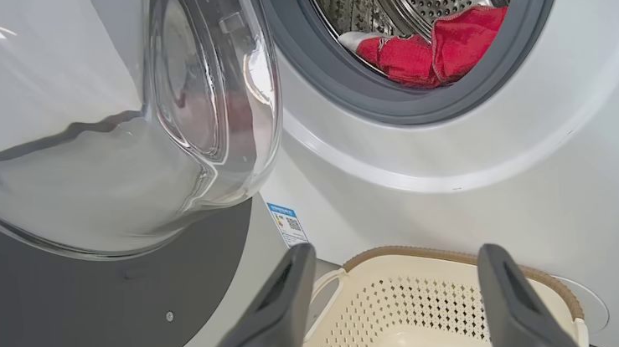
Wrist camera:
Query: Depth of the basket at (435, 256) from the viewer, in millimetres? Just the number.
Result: 505
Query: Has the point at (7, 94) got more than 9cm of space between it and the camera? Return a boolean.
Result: True
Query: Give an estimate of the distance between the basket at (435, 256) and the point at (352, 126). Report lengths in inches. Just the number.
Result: 7.7
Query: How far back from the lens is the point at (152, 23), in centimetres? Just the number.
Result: 28.6
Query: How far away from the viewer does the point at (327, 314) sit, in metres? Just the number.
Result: 0.508
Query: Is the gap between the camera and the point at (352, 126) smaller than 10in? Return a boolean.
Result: False
